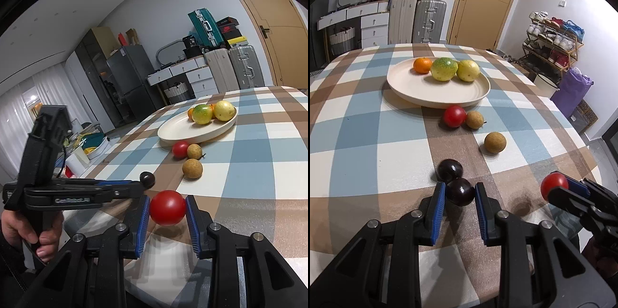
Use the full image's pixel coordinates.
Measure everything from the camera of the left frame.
The red tomato @ <168, 208> is at a depth of 4.0 in.
The range from the camera to the point at <136, 172> is 11.0 in.
The distance between the lens and the point at <241, 137> is 8.1 in.
